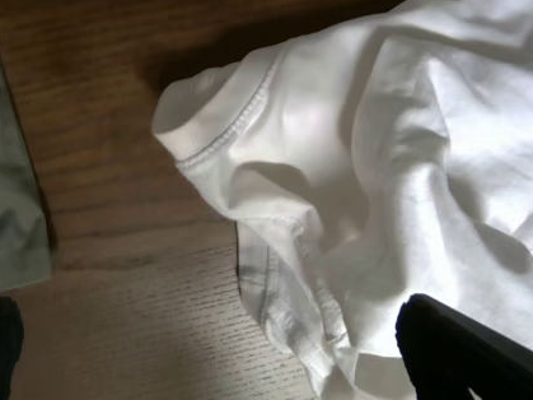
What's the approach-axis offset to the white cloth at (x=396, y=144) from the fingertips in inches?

3.3 inches

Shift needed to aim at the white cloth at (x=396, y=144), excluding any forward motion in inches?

right 3.0 inches; up 0.3 inches

